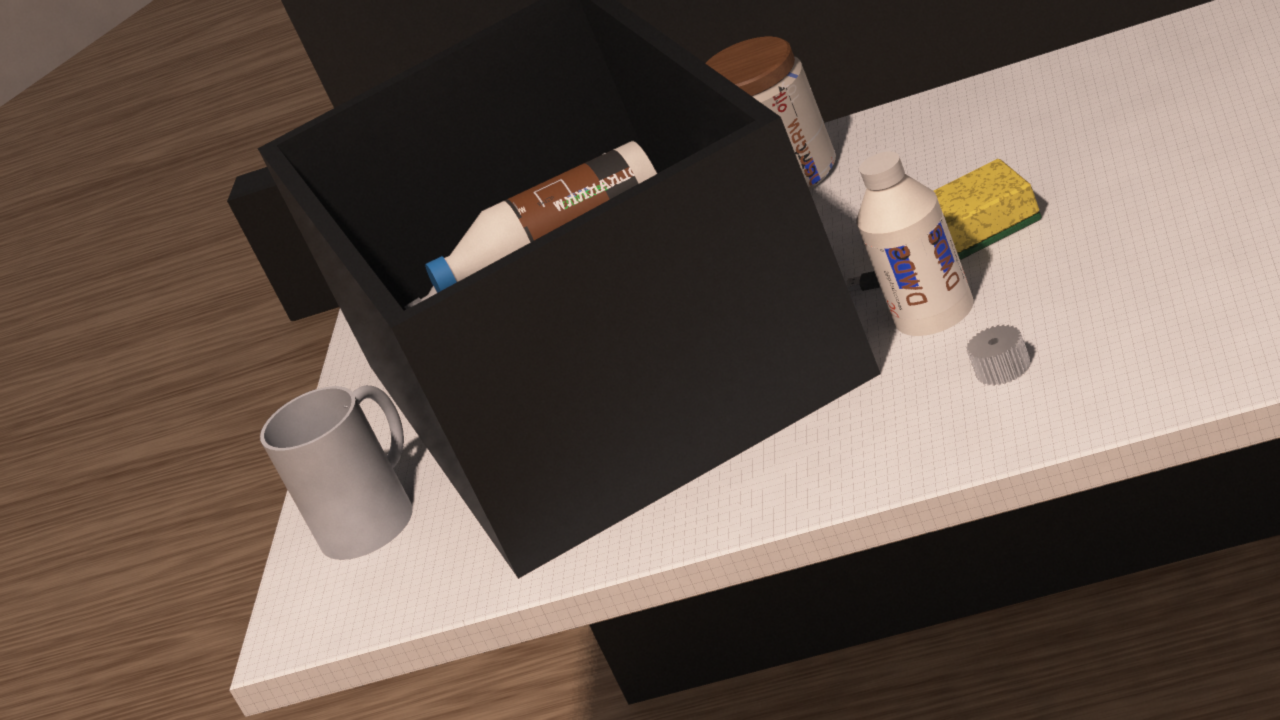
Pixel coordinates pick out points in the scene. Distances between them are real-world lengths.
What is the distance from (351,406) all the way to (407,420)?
0.575 feet

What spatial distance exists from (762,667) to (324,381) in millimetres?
811

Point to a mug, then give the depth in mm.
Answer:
[340,469], 1792 mm

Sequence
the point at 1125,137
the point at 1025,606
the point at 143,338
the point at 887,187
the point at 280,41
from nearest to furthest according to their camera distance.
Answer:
the point at 887,187, the point at 1125,137, the point at 1025,606, the point at 143,338, the point at 280,41

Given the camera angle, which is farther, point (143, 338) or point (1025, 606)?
point (143, 338)

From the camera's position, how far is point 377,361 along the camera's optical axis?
194.2 cm

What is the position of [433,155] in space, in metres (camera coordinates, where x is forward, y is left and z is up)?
(2.005, 0.169, 0.167)

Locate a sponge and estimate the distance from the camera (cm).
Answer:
[986, 206], 184.9 cm

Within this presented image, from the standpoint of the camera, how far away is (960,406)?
1702 mm

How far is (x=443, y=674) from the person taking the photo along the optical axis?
9.594ft

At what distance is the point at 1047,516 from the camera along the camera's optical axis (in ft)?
8.459

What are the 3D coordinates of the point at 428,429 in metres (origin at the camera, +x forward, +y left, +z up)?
(1.795, 0.154, -0.051)

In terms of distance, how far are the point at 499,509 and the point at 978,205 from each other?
44.2 cm

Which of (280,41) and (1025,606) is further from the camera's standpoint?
(280,41)

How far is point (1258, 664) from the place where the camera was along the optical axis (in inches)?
95.63

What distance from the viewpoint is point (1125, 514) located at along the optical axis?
2572 mm

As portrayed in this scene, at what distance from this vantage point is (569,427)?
1.697 meters

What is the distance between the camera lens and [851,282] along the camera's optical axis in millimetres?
1880

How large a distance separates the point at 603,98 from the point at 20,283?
8.475 feet
